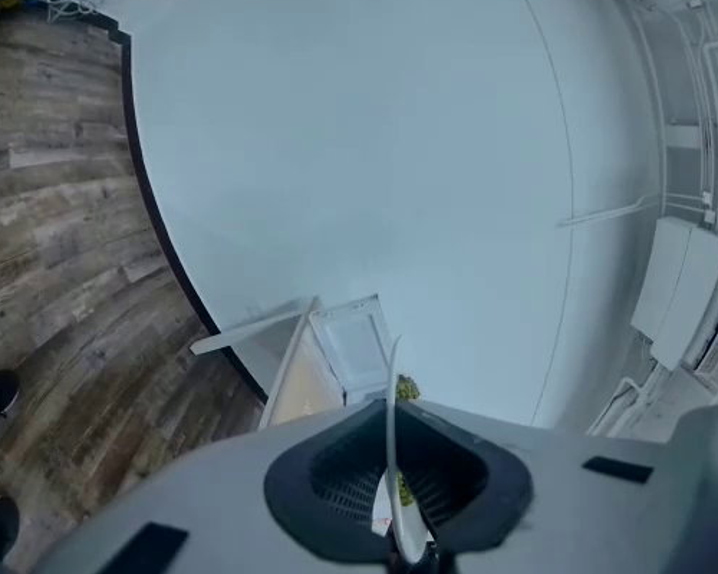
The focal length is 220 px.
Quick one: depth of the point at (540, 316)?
approximately 104.8 cm

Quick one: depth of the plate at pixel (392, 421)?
approximately 9.5 cm

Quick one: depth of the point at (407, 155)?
approximately 76.5 cm

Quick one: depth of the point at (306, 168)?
approximately 80.0 cm

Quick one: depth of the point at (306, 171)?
approximately 80.4 cm

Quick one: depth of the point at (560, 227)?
approximately 83.3 cm

